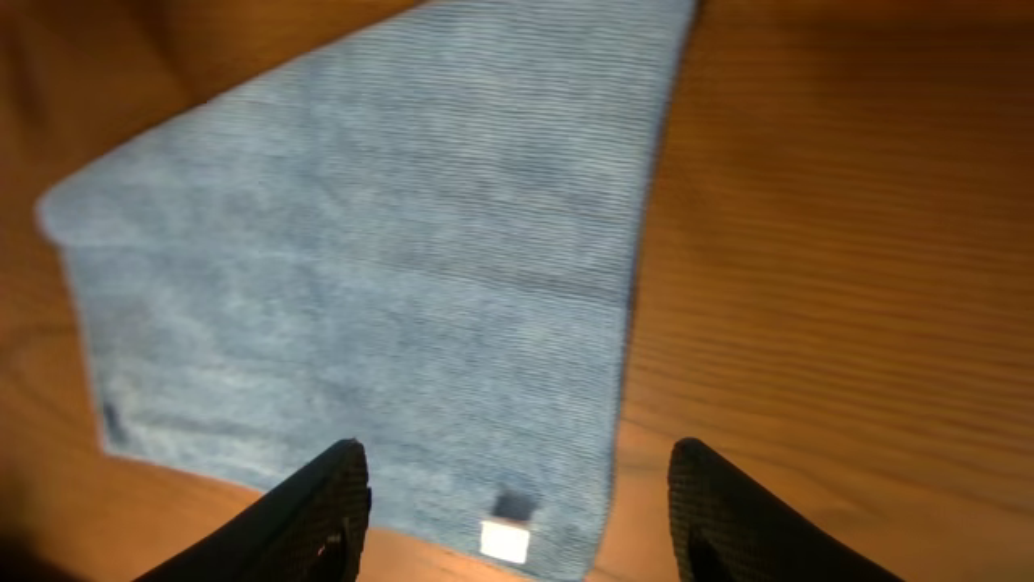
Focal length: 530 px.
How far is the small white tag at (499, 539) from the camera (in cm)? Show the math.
Actual span ~ 2.2 cm
Opposite edges: (482, 536), (527, 545)
Apparent span = sqrt((527 - 482)**2 + (545 - 536)**2) = 46 px
Distance = focal length * actual span / apparent span = 530 * 2.2 / 46 = 25.3 cm
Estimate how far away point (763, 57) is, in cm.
18.4
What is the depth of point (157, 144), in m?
0.26
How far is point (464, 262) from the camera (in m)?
0.23
